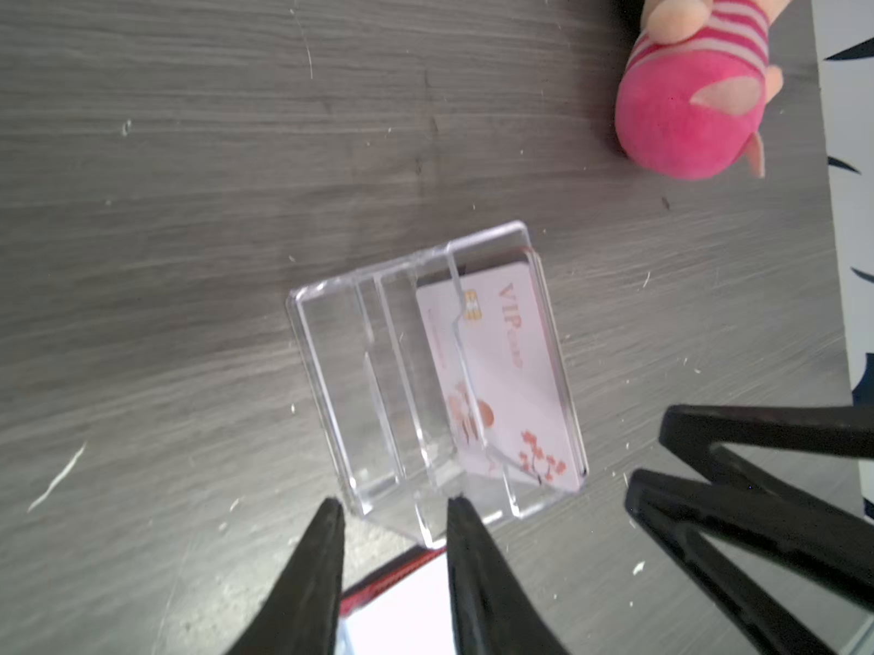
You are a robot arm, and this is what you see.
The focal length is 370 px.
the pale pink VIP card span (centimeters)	8.4
